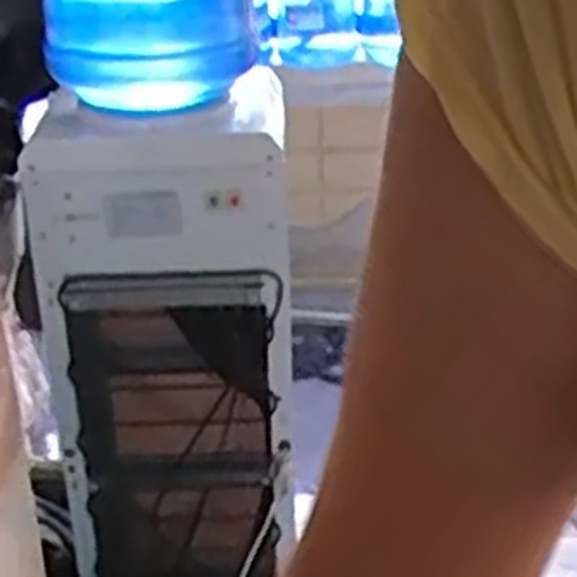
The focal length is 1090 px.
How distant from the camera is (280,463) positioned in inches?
56.52

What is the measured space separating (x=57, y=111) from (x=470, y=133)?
3.922 feet

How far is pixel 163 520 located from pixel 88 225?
503 millimetres

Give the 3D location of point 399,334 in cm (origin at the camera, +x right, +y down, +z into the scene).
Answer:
(3.1, 1.3, 30.8)

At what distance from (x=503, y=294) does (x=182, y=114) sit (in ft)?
3.49

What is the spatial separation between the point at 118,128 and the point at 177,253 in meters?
0.18

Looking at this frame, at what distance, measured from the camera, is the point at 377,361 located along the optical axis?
31.5 cm

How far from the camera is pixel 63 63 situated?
1.25m

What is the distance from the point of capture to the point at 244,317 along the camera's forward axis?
135.6cm

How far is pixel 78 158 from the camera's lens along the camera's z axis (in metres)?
1.30

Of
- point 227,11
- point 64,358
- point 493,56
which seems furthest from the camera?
point 64,358

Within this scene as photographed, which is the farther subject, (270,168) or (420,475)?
(270,168)

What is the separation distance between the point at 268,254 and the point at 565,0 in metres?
1.08

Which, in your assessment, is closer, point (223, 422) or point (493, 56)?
point (493, 56)

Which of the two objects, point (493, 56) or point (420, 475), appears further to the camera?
point (420, 475)

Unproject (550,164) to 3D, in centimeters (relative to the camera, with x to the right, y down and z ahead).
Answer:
(5.9, -2.8, 24.8)

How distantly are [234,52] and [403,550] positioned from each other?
100.7 centimetres

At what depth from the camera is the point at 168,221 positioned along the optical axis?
1.28 metres

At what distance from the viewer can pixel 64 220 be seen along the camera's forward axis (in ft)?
4.23

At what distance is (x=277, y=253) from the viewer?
4.313 feet

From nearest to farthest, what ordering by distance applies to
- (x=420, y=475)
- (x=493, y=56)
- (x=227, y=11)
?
1. (x=493, y=56)
2. (x=420, y=475)
3. (x=227, y=11)

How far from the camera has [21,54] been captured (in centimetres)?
152.5

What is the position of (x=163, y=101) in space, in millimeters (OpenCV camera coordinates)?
(-146, -219, 1271)
